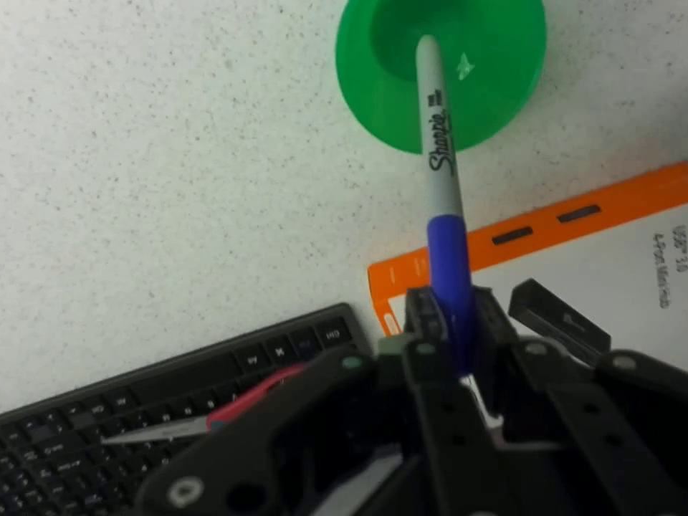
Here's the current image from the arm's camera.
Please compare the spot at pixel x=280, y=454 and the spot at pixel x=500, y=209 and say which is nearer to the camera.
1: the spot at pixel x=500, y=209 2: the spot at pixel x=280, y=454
2
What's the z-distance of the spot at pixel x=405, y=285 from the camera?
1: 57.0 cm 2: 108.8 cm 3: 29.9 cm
3
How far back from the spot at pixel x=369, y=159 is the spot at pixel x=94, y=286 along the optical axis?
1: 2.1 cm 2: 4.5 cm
2
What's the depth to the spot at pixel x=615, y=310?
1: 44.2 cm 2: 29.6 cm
2
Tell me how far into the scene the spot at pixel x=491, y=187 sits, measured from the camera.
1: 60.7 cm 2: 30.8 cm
2
